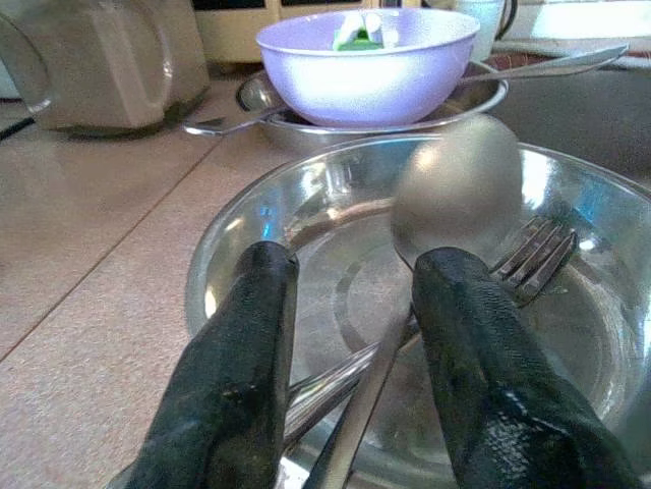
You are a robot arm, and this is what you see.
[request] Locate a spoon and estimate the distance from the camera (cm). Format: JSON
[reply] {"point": [458, 188], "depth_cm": 15}
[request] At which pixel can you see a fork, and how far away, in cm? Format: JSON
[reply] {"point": [535, 256], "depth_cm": 16}
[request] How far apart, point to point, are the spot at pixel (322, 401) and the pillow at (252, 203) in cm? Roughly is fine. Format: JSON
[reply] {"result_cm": null}
